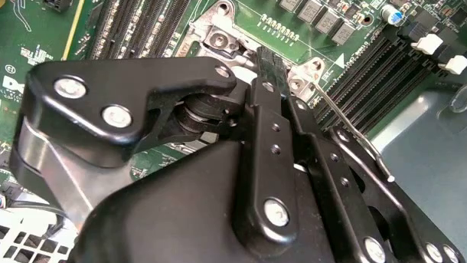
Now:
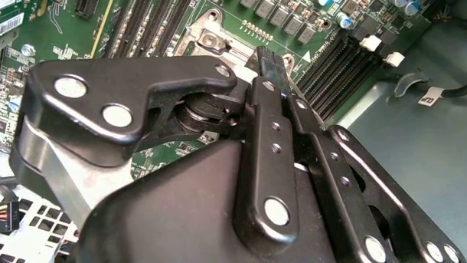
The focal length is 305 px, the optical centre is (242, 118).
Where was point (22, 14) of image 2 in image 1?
out of view
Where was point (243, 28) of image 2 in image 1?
[261, 25]
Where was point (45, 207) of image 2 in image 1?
[24, 234]
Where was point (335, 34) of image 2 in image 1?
[378, 32]
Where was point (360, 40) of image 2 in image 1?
[415, 40]
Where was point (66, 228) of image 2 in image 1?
[49, 258]
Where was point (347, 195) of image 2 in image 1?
on the gripper
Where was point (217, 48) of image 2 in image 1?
[228, 50]
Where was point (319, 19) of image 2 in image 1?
[359, 13]
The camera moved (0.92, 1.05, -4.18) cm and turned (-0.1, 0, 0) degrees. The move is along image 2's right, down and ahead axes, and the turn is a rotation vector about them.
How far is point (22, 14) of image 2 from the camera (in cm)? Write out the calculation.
Match in image 1: out of view, so can't triangulate
Estimated depth ≈ 15.6 cm
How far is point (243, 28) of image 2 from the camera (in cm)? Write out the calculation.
Match in image 1: (261, 25)
Lens distortion: small
With the camera's turn undone = (261, 25) rotated by (0.1, 0, 0) degrees = (261, 24)
Disparity in x = 261 − 243 = 18 px
Pixels from centre = 261 − 242 = 19 px
Depth = (focal length × move right − pixels from centre × move ahead) ÷ disparity = (305 × 0.92 − 19 × (-4.18)) ÷ 18 = (280.6 − (-79.42)) ÷ 18 = 360.02 ÷ 18 = 20.0 cm
